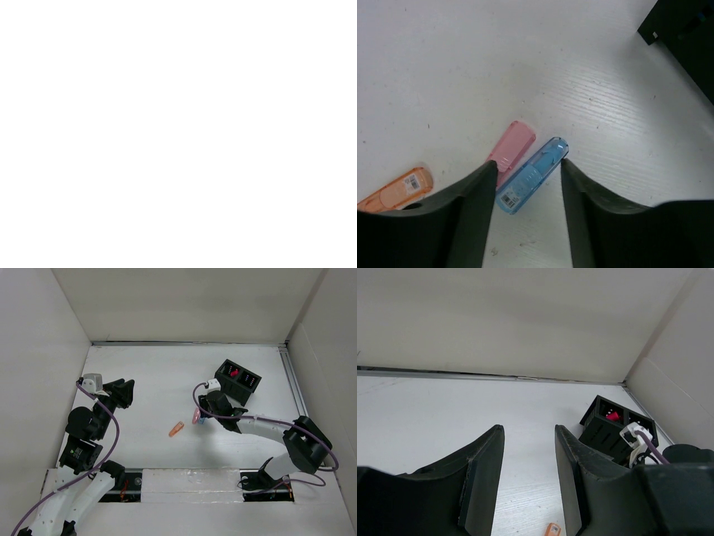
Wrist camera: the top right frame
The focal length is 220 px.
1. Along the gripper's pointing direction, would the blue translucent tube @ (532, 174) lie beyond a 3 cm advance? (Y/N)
N
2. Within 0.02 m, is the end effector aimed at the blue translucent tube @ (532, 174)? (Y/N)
N
